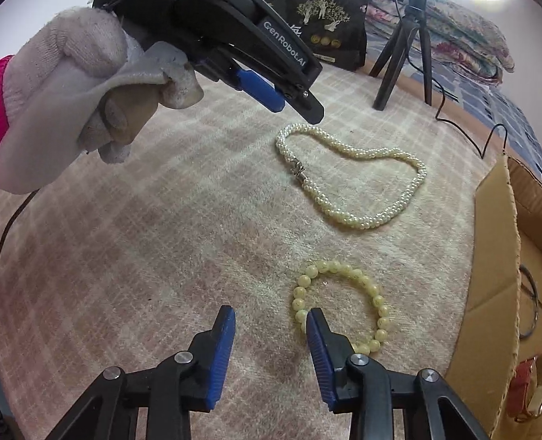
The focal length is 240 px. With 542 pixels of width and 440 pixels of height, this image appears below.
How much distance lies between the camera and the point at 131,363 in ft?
0.37

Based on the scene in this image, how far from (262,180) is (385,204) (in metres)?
0.10

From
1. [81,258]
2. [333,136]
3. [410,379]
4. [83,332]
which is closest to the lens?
[410,379]

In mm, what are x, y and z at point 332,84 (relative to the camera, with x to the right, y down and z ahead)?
(89, -201, 309)

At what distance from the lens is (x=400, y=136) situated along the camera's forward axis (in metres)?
0.24

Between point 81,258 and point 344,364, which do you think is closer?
point 344,364

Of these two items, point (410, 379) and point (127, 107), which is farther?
point (127, 107)

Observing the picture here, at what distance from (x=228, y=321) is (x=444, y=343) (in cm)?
14.4

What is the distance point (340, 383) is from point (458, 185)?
0.25 m

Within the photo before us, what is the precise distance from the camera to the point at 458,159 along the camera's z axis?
0.23 meters

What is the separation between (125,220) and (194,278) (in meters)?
0.08

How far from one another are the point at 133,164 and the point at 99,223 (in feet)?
0.23

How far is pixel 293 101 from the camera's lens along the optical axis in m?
0.17

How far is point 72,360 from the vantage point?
0.11 metres

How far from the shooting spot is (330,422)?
0.318 feet

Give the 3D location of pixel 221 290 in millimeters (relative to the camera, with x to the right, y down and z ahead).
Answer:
(-30, 43, 141)

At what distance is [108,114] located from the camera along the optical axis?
10.0 centimetres

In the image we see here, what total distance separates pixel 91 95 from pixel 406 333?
0.740 ft

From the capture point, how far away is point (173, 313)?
0.13 metres

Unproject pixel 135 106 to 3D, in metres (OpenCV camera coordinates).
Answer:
(-0.073, -0.064, 0.108)

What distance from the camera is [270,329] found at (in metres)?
0.13

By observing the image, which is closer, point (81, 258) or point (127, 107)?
point (127, 107)

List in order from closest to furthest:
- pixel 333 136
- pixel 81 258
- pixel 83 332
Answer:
1. pixel 83 332
2. pixel 81 258
3. pixel 333 136
